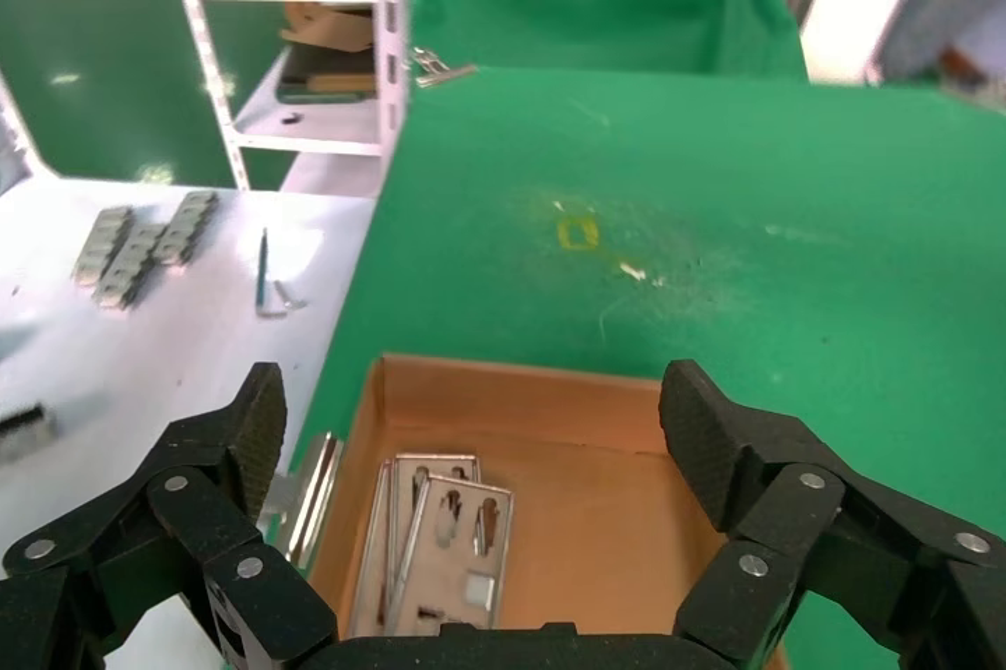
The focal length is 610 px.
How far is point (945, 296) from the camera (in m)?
0.421
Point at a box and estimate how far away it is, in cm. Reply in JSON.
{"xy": [614, 540], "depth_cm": 30.5}
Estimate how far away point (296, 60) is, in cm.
167.3
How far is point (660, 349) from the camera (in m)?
0.391
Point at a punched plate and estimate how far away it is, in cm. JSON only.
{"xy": [450, 579], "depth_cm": 29.2}
